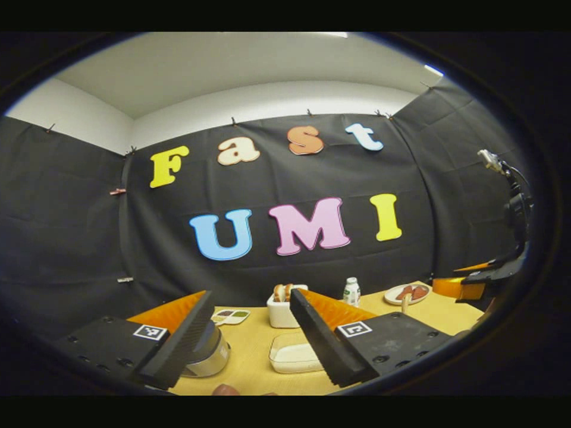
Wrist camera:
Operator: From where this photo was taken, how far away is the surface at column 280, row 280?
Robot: Roughly 0.883 m
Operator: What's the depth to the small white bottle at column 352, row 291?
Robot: Roughly 0.591 m
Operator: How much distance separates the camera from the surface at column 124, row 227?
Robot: Roughly 0.877 m
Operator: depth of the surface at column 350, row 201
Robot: Roughly 0.893 m
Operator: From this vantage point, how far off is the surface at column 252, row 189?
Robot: Roughly 0.933 m
